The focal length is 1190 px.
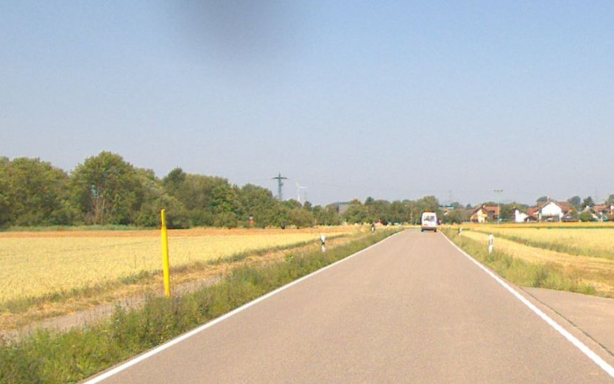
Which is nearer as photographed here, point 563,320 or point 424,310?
point 563,320

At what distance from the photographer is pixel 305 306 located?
858 inches

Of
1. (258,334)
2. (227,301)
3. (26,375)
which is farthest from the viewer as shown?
(227,301)

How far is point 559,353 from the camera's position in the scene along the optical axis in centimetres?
1359

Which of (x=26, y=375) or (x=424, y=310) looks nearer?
(x=26, y=375)

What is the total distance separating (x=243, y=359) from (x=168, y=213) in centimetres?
916

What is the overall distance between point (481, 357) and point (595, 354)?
1.46 metres

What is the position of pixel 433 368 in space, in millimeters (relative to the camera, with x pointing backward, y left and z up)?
(-12094, -1294, -1722)

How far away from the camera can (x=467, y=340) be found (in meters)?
14.8

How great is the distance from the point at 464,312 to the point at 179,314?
4578mm

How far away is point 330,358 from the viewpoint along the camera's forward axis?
13.2 m

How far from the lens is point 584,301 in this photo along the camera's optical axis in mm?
22512

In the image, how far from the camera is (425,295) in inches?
932

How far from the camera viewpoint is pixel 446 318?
1818 centimetres

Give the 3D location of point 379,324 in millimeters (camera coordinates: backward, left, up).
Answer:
(-17181, -1048, -1831)

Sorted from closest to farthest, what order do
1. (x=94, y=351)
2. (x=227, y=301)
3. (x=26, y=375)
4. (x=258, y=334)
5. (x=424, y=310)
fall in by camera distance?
1. (x=26, y=375)
2. (x=94, y=351)
3. (x=258, y=334)
4. (x=424, y=310)
5. (x=227, y=301)

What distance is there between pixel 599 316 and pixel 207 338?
652 cm

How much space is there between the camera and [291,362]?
13.1 meters

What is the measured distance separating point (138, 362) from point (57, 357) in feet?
3.30

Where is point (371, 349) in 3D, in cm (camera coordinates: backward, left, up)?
(-1391, -75, -176)

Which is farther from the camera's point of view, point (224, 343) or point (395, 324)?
point (395, 324)

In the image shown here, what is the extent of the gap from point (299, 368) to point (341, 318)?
251 inches

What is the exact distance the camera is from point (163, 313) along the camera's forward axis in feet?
56.7
